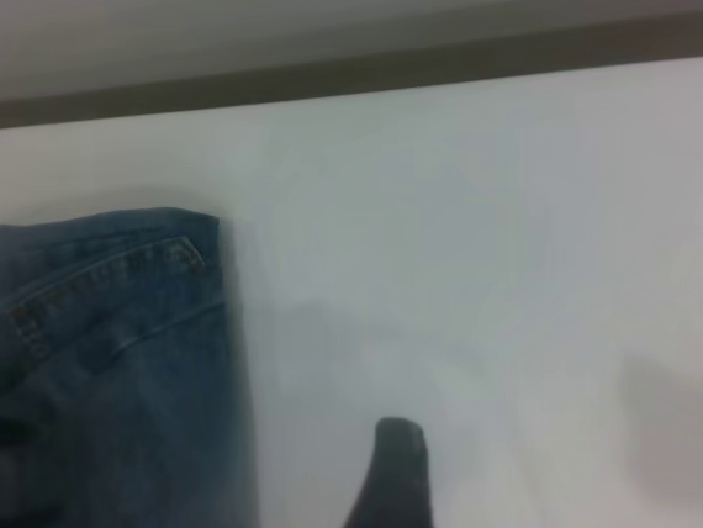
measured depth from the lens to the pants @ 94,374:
46.5 centimeters.
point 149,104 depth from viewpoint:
61.2 centimeters.
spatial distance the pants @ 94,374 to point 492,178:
26.9 centimeters.
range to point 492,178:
42.7 centimeters.
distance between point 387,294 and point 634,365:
13.6 centimeters.
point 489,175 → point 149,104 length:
31.4 centimeters.
